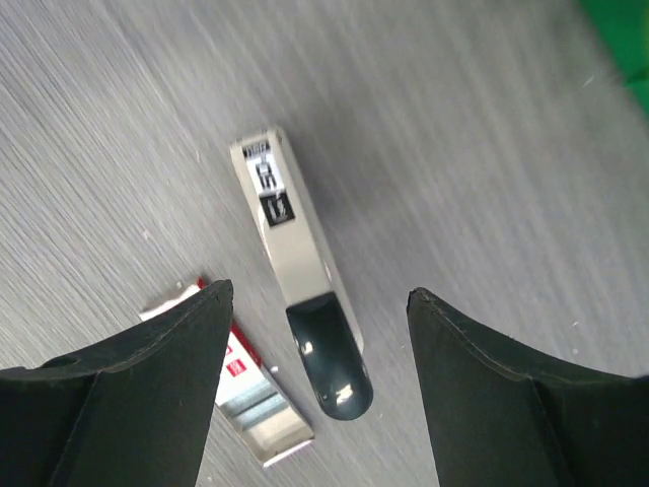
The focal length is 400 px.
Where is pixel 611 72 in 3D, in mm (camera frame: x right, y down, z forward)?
(163, -97, 224)

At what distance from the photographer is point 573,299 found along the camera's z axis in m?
0.26

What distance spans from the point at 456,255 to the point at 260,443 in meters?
0.18

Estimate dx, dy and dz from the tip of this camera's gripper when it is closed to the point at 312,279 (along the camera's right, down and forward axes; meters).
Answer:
(-0.003, -0.001, 0.038)

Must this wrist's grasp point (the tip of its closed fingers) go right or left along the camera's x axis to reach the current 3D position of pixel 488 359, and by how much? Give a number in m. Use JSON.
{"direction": "right", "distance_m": 0.035}

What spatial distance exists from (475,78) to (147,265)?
214 millimetres

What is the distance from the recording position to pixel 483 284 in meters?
0.25

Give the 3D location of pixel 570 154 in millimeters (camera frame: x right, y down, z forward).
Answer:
(146, -53, 236)

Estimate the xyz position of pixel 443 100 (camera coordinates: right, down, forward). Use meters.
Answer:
(0.066, -0.079, 0.221)

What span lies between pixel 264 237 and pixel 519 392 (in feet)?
0.46

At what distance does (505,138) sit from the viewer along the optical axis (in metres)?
0.23

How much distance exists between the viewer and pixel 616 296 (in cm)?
26.5

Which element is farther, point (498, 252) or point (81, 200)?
point (498, 252)

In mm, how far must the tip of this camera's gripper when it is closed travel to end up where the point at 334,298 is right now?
40

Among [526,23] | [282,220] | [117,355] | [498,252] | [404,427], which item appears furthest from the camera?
[404,427]

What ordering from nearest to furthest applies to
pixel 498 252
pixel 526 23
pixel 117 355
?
pixel 117 355 → pixel 526 23 → pixel 498 252

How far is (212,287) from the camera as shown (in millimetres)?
136

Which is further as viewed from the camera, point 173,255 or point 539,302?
point 539,302

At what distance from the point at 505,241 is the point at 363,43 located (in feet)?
0.47

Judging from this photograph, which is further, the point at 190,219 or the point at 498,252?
the point at 498,252

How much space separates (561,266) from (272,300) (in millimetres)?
187

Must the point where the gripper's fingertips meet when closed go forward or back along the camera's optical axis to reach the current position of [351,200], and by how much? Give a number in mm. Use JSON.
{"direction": "forward", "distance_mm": 82}

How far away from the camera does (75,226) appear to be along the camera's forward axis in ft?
0.72

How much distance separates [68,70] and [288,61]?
4.41 inches

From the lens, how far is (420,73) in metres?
0.22

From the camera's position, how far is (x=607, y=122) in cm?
23.3

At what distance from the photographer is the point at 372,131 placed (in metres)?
0.22
